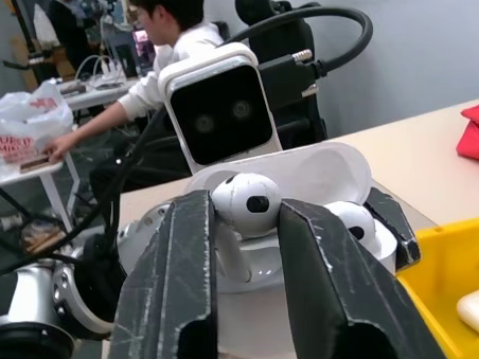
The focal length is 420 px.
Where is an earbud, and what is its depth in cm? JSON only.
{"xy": [247, 196], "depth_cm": 9.8}
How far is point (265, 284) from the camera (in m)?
0.118
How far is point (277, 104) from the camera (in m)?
0.195
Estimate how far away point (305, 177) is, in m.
0.162
